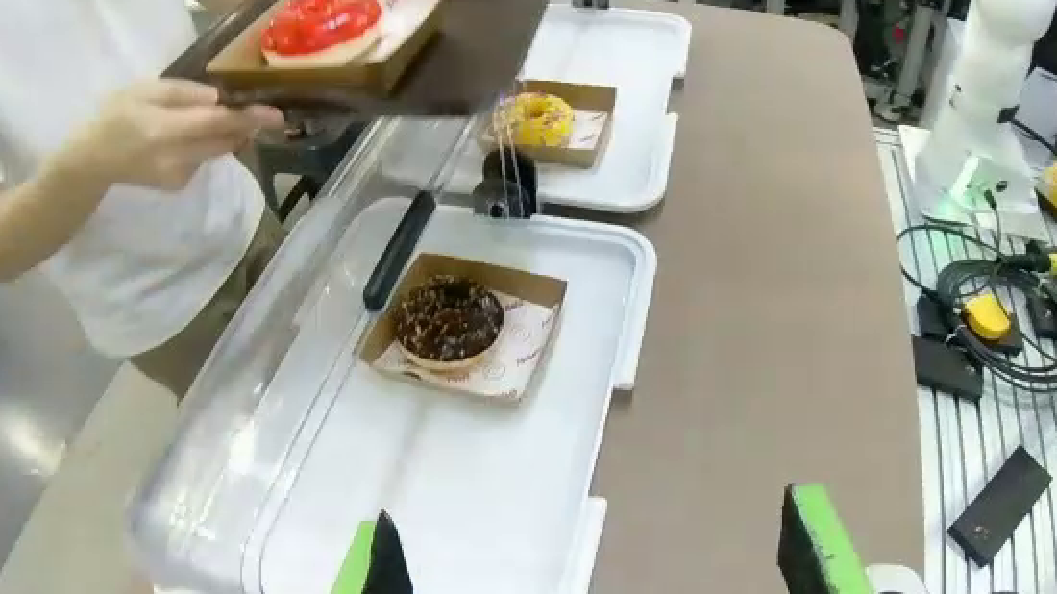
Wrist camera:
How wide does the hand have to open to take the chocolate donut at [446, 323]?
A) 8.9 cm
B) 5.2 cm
A
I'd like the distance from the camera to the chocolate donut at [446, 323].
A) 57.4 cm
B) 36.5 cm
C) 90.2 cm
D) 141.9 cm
A
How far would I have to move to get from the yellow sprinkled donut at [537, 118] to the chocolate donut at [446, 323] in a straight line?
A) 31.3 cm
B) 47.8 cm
A
